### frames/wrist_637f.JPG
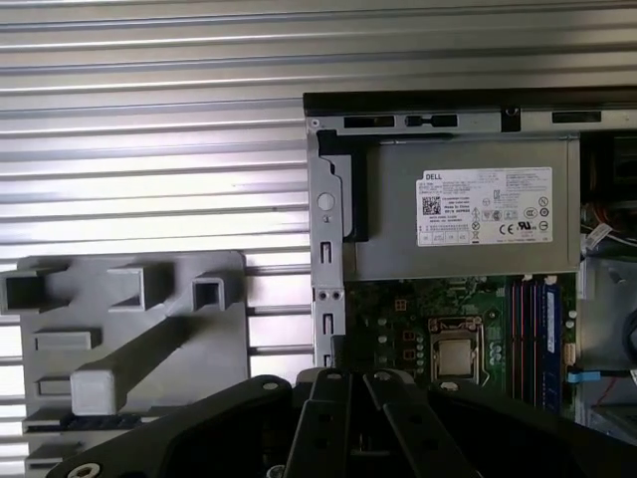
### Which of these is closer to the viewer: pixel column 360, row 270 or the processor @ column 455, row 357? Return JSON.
{"result": "pixel column 360, row 270"}

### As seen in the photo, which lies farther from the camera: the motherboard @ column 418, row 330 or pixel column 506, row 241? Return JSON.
{"result": "motherboard @ column 418, row 330"}

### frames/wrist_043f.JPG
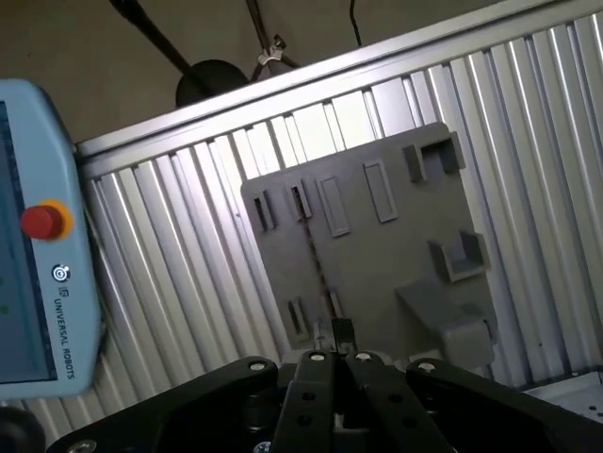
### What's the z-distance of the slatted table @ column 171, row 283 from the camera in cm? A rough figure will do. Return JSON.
{"result_cm": 38}

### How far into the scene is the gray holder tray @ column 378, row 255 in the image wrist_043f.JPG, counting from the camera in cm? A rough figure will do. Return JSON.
{"result_cm": 36}

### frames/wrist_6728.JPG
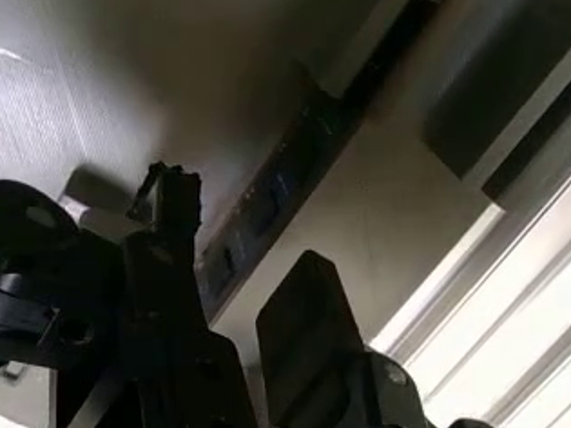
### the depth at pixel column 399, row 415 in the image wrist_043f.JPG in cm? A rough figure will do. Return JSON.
{"result_cm": 8}

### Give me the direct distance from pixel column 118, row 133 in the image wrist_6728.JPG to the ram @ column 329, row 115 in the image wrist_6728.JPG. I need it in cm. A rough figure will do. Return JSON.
{"result_cm": 5}

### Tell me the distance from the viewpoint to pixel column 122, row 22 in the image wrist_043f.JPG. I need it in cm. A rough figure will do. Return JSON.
{"result_cm": 108}

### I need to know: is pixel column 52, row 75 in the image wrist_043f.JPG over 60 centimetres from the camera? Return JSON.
{"result": true}

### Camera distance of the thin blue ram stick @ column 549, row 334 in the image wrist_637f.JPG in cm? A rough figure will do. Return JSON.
{"result_cm": 35}

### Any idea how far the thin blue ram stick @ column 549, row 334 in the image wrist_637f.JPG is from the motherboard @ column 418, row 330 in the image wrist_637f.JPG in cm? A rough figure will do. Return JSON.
{"result_cm": 12}

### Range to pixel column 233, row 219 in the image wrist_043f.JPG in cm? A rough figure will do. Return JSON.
{"result_cm": 37}

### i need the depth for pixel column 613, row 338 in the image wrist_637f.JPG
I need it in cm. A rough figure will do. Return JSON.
{"result_cm": 39}

